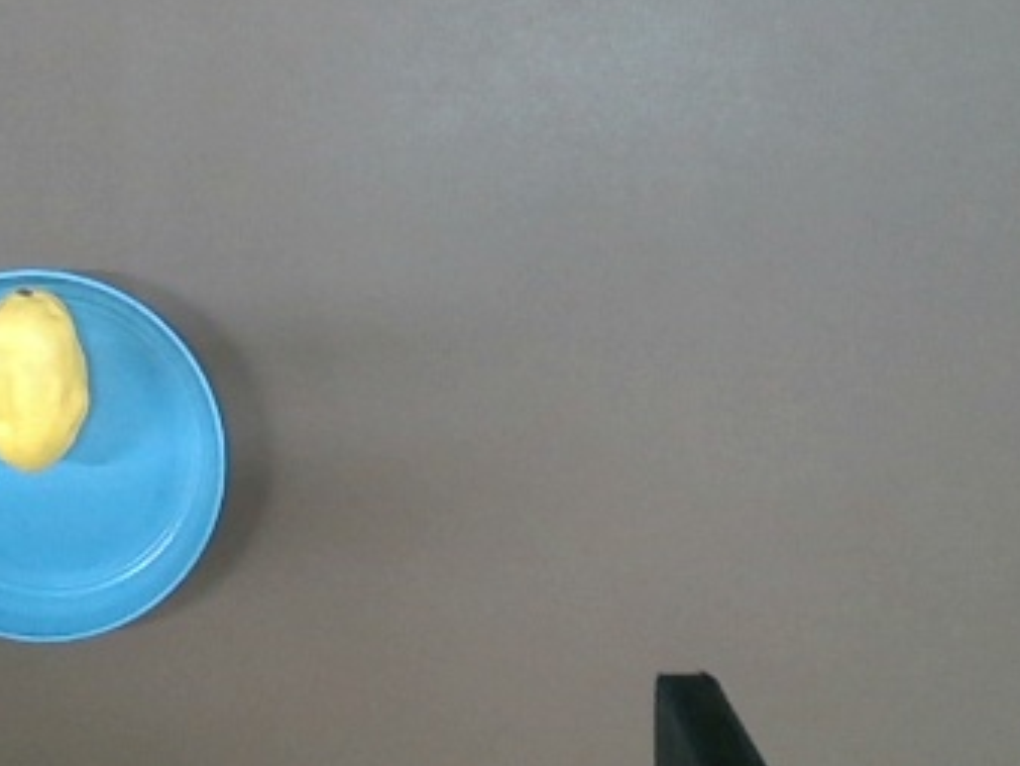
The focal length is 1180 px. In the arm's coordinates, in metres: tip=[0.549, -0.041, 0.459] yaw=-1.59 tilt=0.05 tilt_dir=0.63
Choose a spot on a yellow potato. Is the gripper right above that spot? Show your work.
Yellow potato: at (28, 386)
Going straight down, the gripper lands at: (388, 320)
Gap right in the image: about -0.173 m
Gap up in the image: about -0.022 m
Image right, in the arm's axes = (cos(yaw), sin(yaw)) = (cos(-1.59), sin(-1.59)) = (-0.019, -1.000)
Image up, in the arm's axes = (-sin(yaw), cos(yaw)) = (1.000, -0.019)
Move = gap right * image right + gap up * image up = -0.173 * (-0.019, -1.000) + (-0.022) * (1.000, -0.019) = (-0.019, 0.173) m
Target = tip + move = (0.549, -0.041) + (-0.019, 0.173) = (0.530, 0.132) m
Distance to move = sqrt((-0.019)^2 + 0.173^2) = 0.174 m
Lined up (within 0.02 m)? 0.174 >= 0.02, so no
